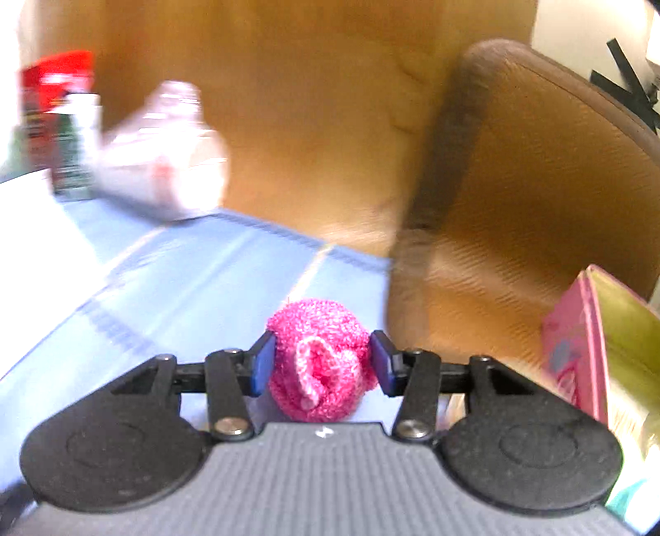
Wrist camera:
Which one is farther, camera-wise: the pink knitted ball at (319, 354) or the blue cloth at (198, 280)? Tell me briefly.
The blue cloth is the more distant one.

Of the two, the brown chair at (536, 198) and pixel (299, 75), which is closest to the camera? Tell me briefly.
The brown chair at (536, 198) is nearer.

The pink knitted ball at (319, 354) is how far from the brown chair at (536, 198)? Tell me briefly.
27 centimeters

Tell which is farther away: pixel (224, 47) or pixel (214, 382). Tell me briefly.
Pixel (224, 47) lies farther out.

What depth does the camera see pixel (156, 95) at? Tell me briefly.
Approximately 32 centimeters.

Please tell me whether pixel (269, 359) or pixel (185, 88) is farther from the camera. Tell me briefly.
My answer is pixel (185, 88).

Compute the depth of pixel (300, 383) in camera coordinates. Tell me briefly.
Roughly 11 centimeters from the viewpoint.

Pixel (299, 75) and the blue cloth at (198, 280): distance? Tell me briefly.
Just about 23 centimeters.

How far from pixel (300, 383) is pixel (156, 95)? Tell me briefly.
approx 40 centimeters

